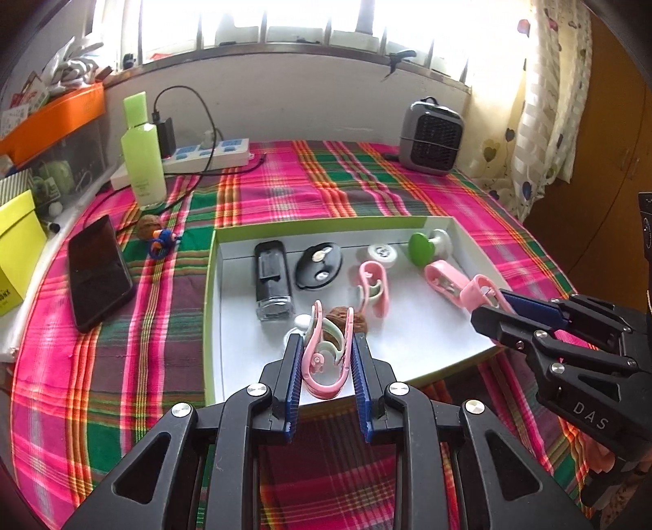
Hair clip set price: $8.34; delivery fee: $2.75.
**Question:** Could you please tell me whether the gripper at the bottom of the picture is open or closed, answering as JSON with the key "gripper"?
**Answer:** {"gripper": "open"}

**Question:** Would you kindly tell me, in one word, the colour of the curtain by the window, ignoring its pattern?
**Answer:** White

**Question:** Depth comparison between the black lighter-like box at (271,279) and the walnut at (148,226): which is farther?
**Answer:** Probably the walnut.

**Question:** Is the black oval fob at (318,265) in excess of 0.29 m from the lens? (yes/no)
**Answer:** No.

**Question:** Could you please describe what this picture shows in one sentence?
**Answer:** A robot gripper reaches over a shallow white box of small items, including pink clips and a black oval fob, on a table covered with a colourful plaid cloth, with a second arm at the right.

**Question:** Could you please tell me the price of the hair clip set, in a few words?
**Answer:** It is $8.34.

